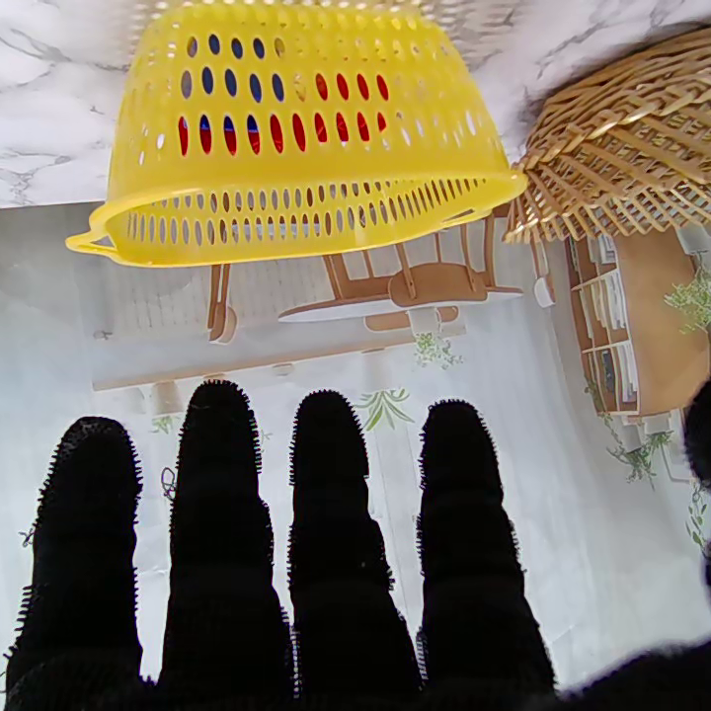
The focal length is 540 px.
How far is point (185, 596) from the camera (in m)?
0.088
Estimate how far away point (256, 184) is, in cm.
15.7
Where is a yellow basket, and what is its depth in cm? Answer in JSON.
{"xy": [306, 146], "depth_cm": 16.2}
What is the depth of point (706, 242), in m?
1.057
